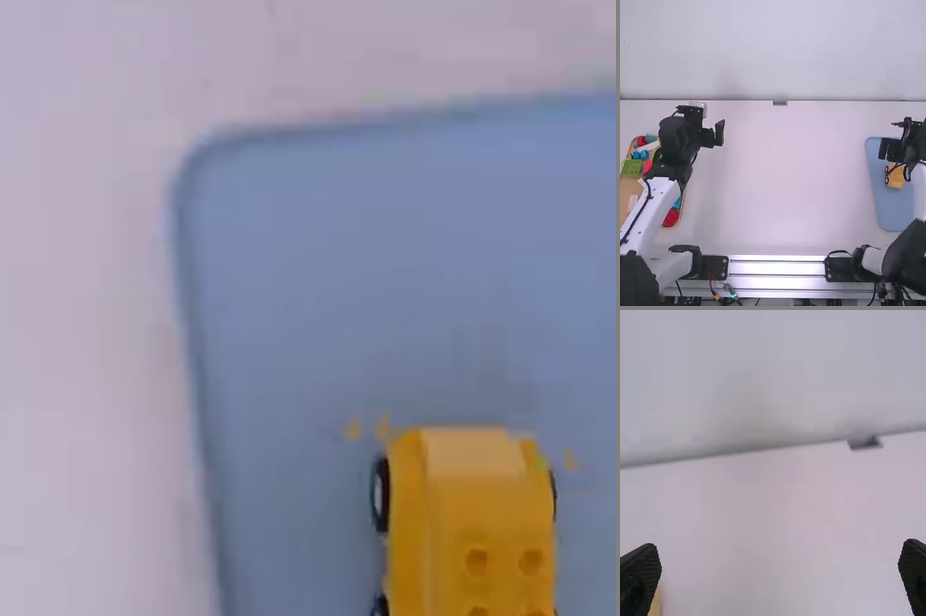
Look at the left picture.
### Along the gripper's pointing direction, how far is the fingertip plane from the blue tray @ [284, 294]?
187 millimetres

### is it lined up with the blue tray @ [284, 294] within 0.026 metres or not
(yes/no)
No

